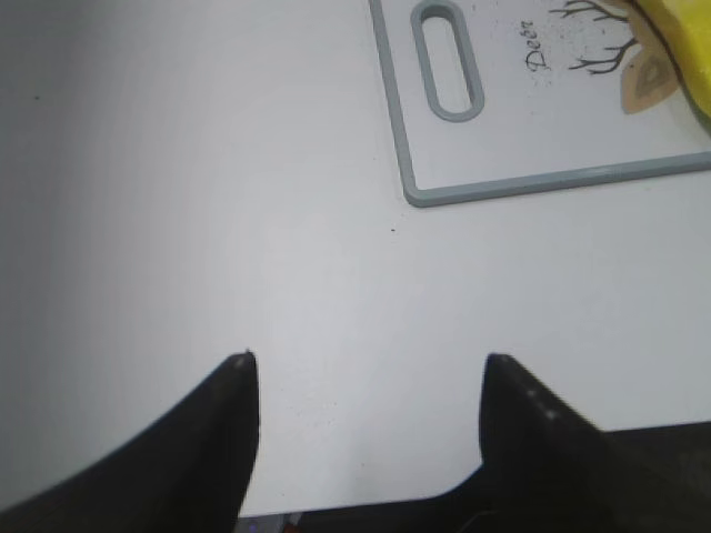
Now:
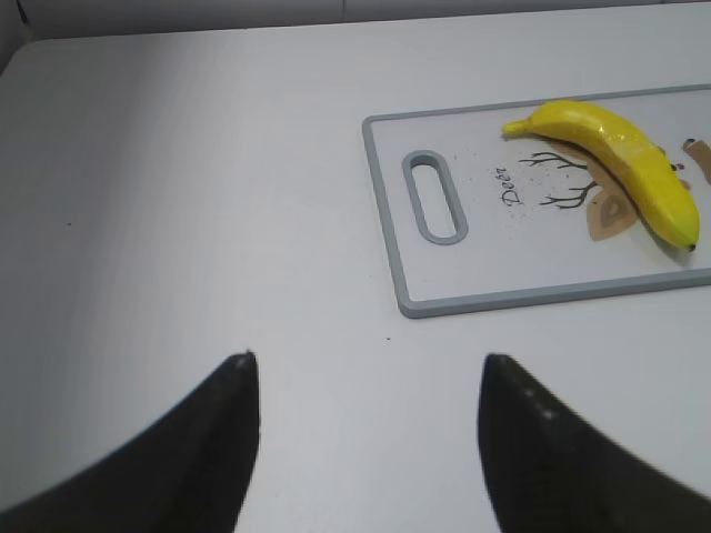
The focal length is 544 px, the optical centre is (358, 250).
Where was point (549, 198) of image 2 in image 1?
[580, 60]
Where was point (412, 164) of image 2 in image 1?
[423, 17]
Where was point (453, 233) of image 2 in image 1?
[468, 107]
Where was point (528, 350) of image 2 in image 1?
[541, 241]
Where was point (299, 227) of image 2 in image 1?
[292, 98]
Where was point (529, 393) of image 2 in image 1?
on the gripper
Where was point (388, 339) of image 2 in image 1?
[392, 230]
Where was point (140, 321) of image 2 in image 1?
[125, 211]
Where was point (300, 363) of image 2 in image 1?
[299, 258]
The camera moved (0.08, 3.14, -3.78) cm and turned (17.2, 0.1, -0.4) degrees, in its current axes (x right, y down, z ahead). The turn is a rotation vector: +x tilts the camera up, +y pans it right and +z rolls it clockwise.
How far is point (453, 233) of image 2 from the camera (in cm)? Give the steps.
Match in image 1: (468, 107)
Lens distortion: small
With the camera's turn undone = (468, 107) rotated by (-17.2, -0.1, 0.4) degrees = (464, 274)
Disparity in y = 274 - 233 = 41 px
Pixels from centre = 274 - 250 = 24 px
Depth = (focal length * move down - pixels from centre * move ahead) / disparity = (544 * 3.14 - 24 * (-3.78)) / 41 = (1708.16 - (-90.72)) / 41 = 1798.88 / 41 = 43.9 cm
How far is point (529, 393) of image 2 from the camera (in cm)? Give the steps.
Match in image 1: it moves with the camera, so can't triangulate
Depth ≈ 9.9 cm
